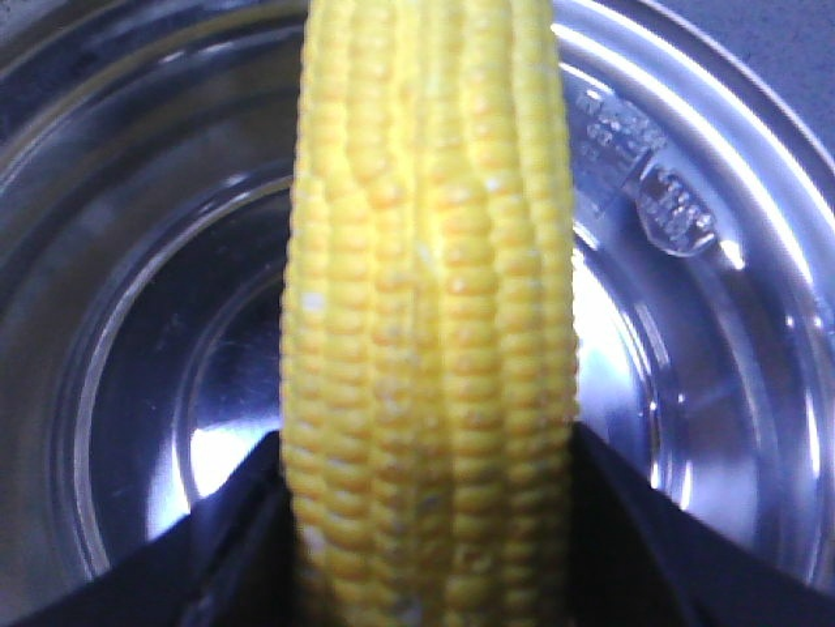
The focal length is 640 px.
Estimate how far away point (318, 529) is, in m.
0.085
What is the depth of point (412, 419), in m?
0.079
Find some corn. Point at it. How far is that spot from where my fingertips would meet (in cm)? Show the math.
Where the fingertips would meet: pixel (430, 474), depth ≈ 11.7 cm
Corn: pixel (427, 332), depth ≈ 8.0 cm
Forward = object depth - fingertip depth = 8.0 - 11.7 = -3.7 cm
Right of the fingertips ≈ -0.1 cm
Down from the fingertips ≈ -2.8 cm
Distance = √(forward² + right² + down²) = √((-3.7)² + (-0.1)² + (-2.8)²) = 4.6 cm
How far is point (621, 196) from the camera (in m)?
0.201
